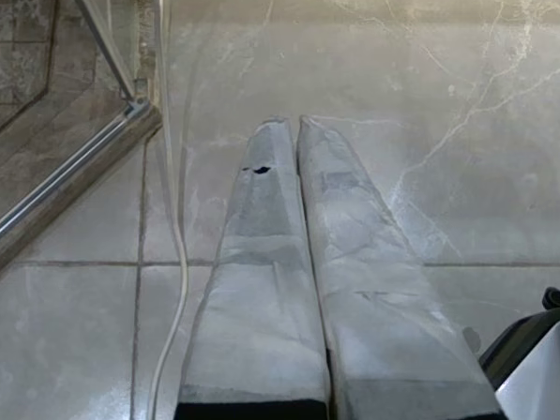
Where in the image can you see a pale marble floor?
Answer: (483, 104)
